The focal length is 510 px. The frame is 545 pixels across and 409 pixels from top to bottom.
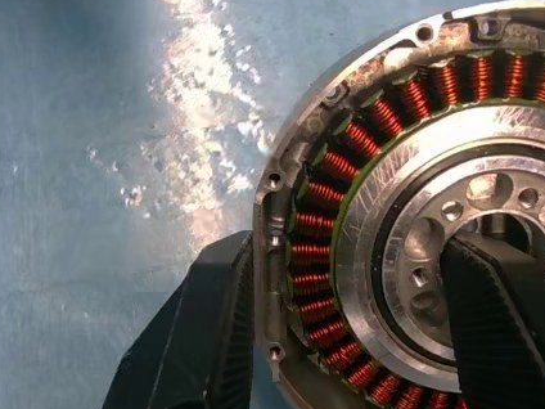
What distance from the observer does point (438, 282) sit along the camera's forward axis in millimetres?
104

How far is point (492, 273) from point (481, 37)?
0.045m

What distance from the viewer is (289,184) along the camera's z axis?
0.101m

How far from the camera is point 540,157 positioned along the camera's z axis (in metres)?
0.097

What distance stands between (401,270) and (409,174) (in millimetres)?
20

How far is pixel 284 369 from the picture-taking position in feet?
0.355

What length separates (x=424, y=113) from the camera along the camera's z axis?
3.82 inches

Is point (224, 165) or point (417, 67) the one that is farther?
point (224, 165)

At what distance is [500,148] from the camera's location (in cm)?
9.6

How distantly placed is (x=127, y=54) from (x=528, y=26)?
0.103m

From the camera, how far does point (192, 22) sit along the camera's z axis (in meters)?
0.149

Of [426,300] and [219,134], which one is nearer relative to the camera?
[426,300]

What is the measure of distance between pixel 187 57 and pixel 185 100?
14 mm

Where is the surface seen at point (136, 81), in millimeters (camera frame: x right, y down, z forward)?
(-38, -34, 142)

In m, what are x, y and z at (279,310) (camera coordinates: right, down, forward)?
(0.002, 0.022, 0.107)

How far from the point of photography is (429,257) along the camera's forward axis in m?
0.103

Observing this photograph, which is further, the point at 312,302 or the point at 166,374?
the point at 312,302

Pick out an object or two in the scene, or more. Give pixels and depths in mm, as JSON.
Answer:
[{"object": "motor housing", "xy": [438, 214], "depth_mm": 99}]
